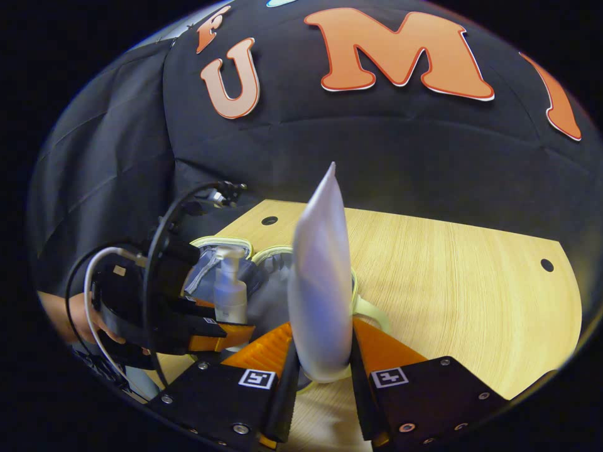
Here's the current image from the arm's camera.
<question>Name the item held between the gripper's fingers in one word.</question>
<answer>tube</answer>
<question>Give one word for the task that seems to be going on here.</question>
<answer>packing</answer>
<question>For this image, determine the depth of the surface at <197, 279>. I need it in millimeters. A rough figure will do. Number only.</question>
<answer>411</answer>
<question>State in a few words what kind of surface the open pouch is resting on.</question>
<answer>a wooden tabletop</answer>
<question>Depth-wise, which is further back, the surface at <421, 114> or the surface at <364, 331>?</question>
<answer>surface at <421, 114></answer>
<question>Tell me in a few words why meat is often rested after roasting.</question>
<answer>so it keeps its juices</answer>
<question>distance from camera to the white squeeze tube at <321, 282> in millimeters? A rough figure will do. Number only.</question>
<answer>94</answer>
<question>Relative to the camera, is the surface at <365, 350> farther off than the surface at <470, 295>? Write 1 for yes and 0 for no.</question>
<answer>0</answer>
